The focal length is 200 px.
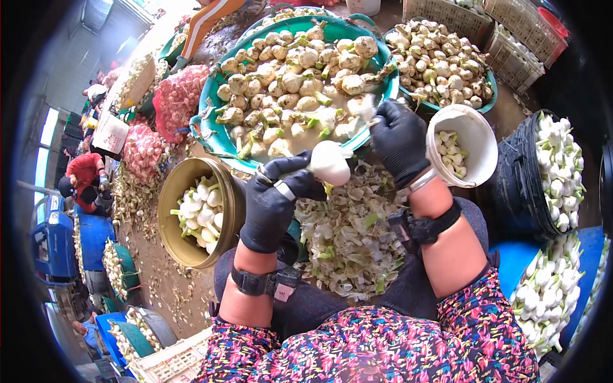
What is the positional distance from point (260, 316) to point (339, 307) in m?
0.21

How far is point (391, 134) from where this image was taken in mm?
215

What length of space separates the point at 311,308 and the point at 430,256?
10.59 inches

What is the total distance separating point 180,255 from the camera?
0.46 meters

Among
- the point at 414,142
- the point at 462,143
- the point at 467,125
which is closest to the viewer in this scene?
the point at 414,142

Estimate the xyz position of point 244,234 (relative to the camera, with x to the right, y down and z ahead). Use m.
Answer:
(-0.097, 0.058, 0.248)

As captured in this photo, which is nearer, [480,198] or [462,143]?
[480,198]

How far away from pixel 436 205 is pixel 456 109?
1.665 ft

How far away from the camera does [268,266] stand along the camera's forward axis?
26.6 centimetres

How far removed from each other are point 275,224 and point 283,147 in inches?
9.86

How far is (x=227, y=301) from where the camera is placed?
0.809 ft

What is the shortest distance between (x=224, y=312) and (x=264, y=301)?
7.0cm

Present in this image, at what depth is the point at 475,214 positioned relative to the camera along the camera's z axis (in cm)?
24.9

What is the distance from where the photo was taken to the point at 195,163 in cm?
54.3

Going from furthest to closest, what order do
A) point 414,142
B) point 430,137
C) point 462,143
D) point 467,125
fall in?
1. point 462,143
2. point 467,125
3. point 430,137
4. point 414,142

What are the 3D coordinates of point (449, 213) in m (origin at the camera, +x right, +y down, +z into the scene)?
(0.164, 0.028, 0.201)

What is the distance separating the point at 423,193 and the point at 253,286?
0.833 ft

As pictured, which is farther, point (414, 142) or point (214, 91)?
point (214, 91)

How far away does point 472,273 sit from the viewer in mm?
178

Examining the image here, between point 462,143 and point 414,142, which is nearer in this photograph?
point 414,142

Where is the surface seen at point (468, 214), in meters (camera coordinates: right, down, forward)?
(0.244, 0.038, 0.245)

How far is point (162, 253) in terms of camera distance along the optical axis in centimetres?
86.3

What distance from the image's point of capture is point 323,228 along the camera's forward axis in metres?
0.60
